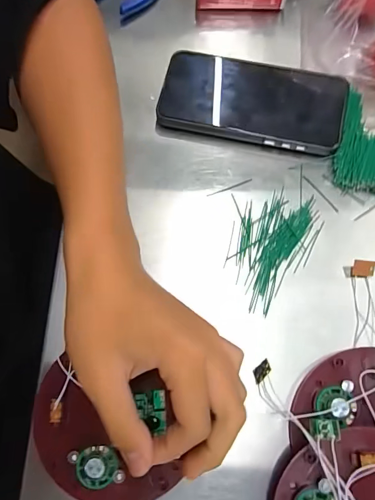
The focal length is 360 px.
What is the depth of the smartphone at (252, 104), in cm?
32.5
